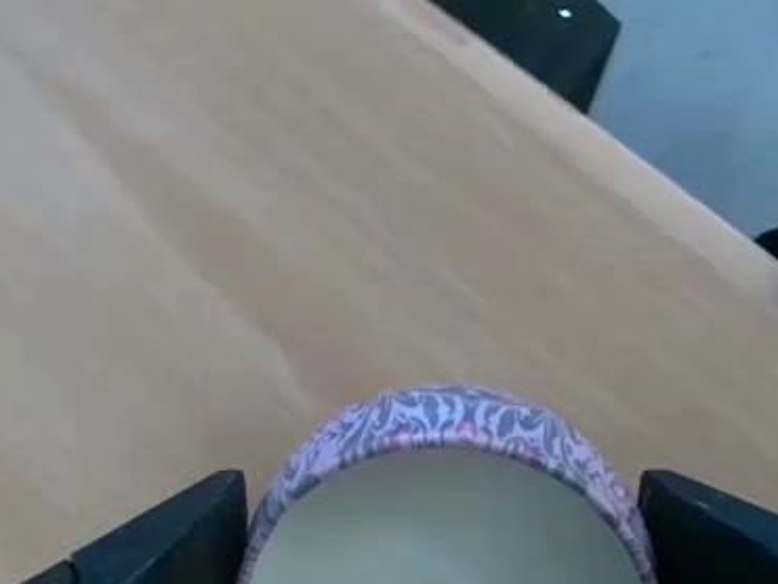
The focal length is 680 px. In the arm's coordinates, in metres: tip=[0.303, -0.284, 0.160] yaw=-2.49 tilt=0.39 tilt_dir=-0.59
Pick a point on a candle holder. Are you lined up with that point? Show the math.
Candle holder: at (427, 448)
Spot straight below the gripper: (457, 493)
Gap right in the picture ≈ -0.003 m
Gap up in the picture ≈ 0.009 m
Picture right, in the arm's axes = (cos(yaw), sin(yaw)) = (cos(-2.49), sin(-2.49)) = (-0.795, -0.606)
Picture up, in the arm's axes = (-sin(yaw), cos(yaw)) = (0.606, -0.795)
Move = gap right × picture right + gap up × picture up = -0.003 × (-0.795, -0.606) + 0.009 × (0.606, -0.795) = (0.008, -0.005) m
Goal = tip + move = (0.303, -0.284) + (0.008, -0.005) = (0.311, -0.289) m
Distance to move = √(0.008² + (-0.005)²) = 0.009 m
Lined up (within 0.02 m)? 0.009 < 0.02, so yes
